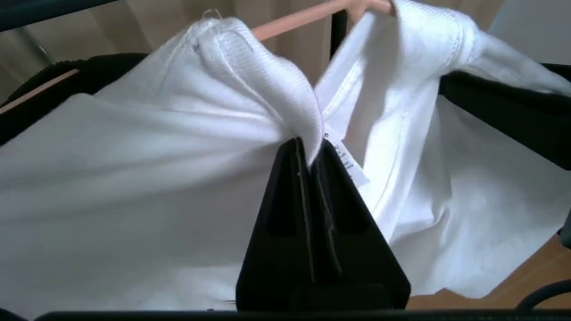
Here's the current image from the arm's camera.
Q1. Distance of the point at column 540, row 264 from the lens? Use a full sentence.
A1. Measured from the camera, the point at column 540, row 264 is 110.2 cm away.

